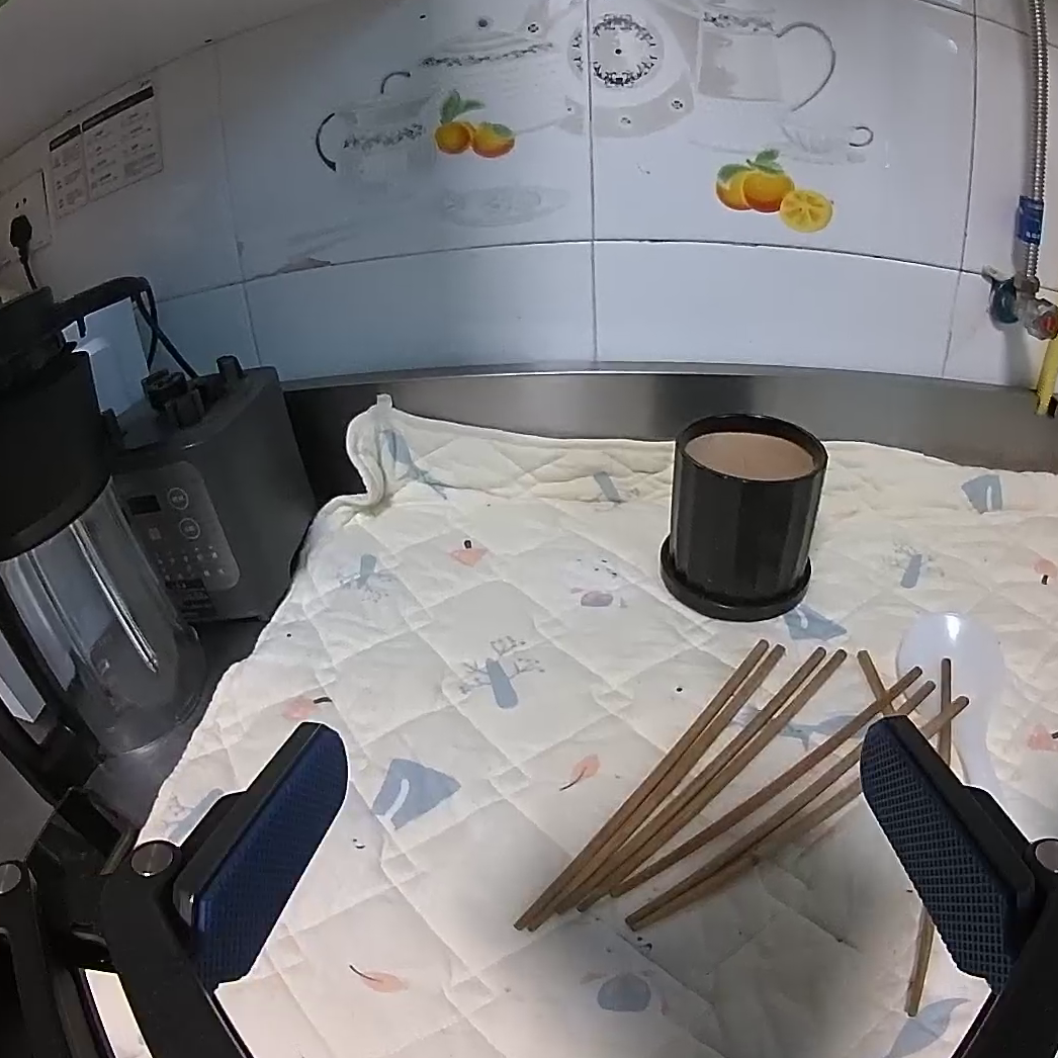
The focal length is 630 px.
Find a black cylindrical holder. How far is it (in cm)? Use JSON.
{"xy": [720, 562], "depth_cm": 40.7}
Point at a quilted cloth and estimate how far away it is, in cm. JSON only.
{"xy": [478, 617], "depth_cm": 42.9}
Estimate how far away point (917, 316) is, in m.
0.486
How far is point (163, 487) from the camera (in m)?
0.352
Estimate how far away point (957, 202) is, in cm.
42.1
